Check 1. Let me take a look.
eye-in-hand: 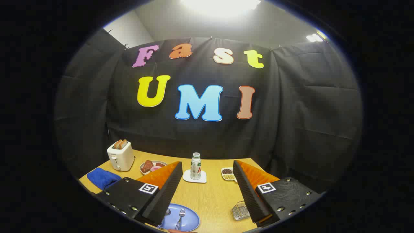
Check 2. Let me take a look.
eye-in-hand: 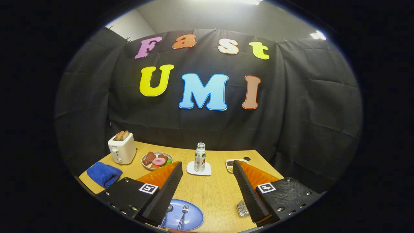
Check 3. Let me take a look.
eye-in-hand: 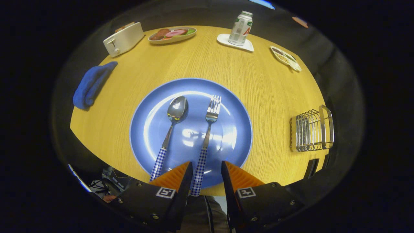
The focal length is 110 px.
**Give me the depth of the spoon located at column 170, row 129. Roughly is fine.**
7 in or so.

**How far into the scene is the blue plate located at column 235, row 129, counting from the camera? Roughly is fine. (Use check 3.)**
7 in or so.

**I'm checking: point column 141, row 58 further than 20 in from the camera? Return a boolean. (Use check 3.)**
false

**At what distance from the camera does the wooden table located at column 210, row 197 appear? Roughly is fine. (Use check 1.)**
About 15 in from the camera.

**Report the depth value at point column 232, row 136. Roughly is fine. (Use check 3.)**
Roughly 7 in from the viewpoint.

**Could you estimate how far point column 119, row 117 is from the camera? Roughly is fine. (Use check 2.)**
31 in, roughly.

